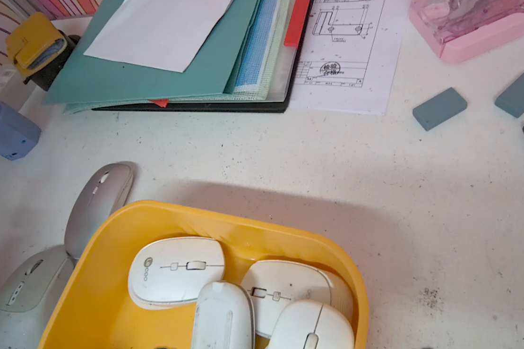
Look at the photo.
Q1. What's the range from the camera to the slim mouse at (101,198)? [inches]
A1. roughly 14.3in

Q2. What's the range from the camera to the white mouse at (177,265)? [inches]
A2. roughly 11.5in

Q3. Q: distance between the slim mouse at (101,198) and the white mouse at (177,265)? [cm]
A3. roughly 14.5cm

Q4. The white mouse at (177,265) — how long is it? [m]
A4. roughly 0.091m

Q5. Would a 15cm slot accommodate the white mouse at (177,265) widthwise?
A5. yes

